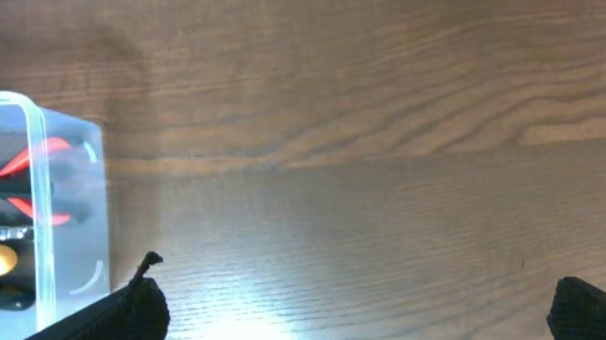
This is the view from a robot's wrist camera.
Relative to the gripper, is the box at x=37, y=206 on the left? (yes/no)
Yes
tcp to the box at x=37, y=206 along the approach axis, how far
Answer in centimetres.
16.2 cm
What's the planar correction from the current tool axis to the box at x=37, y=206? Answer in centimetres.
21.8 cm left / 6.9 cm down
